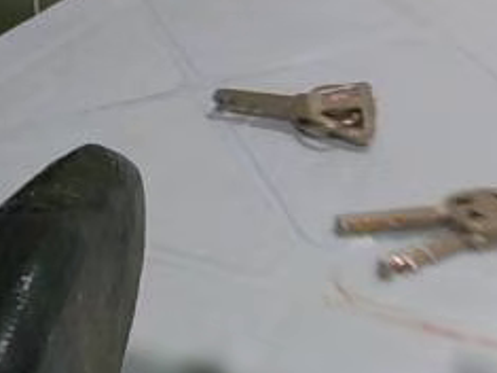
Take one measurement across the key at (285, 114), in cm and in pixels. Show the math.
True size ≈ 5.2 cm
Edges: (229, 114), (375, 114)
Size in pixels = 375 - 229 = 146 px
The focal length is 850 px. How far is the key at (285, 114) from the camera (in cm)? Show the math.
Depth = focal length × true size / size in pixels = 850 × 5.2 / 146 = 30.3 cm
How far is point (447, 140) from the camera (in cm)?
28.3
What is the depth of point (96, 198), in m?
0.086
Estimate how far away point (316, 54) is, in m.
0.345
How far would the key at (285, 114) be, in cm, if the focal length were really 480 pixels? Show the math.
Depth = focal length × true size / size in pixels = 480 × 5.2 / 146 = 17.1 cm
